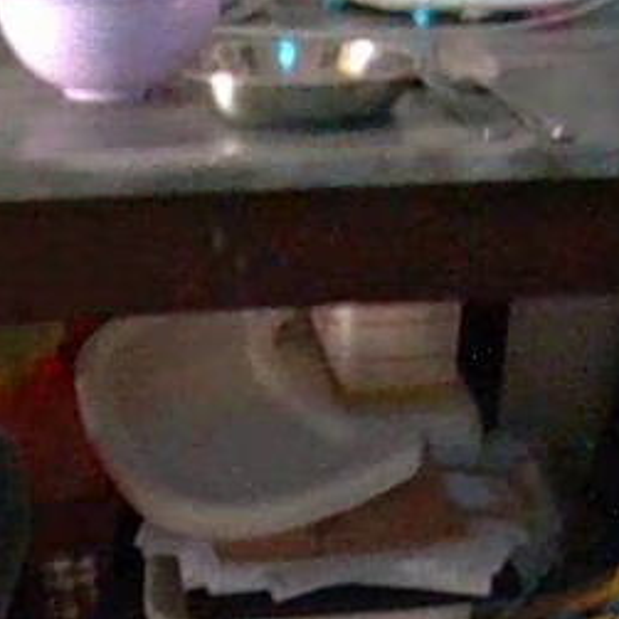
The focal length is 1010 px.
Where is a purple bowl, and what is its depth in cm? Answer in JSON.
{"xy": [109, 30], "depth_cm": 54.3}
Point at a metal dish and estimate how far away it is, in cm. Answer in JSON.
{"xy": [252, 90], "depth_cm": 50.3}
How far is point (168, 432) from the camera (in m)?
1.04
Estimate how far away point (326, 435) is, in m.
1.03
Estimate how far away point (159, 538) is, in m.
0.94
